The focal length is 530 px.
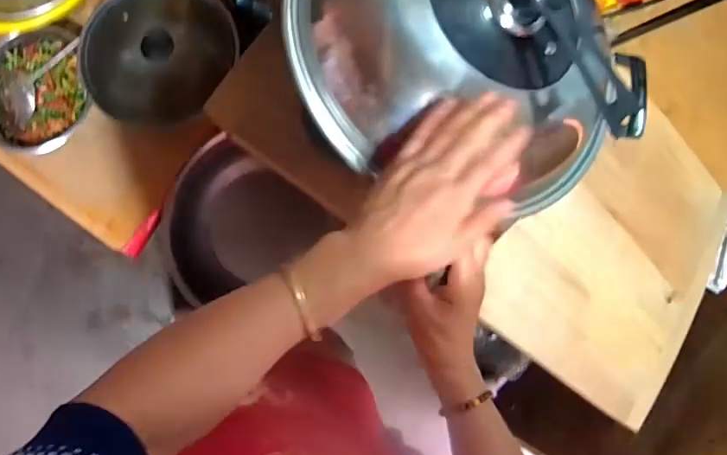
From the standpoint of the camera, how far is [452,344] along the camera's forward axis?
423mm

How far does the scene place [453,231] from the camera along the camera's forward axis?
1.257ft

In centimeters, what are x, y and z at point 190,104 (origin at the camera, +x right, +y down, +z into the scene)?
(-28.2, -20.3, 82.8)

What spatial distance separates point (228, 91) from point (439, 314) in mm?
386

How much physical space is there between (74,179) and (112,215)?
8.5 centimetres

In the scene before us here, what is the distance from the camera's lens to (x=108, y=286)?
49.20 inches

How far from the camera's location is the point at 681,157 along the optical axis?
2.878 feet

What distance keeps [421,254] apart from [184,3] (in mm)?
620

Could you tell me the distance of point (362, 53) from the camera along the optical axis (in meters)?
0.448

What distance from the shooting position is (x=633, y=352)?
827 mm

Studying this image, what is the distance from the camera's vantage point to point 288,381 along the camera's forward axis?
0.614 meters

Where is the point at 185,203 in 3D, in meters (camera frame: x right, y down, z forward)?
(-0.311, -0.041, 0.899)

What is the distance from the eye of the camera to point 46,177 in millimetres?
734

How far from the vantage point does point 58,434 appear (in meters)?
0.250

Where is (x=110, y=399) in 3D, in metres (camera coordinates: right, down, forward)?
(-0.151, 0.108, 0.287)
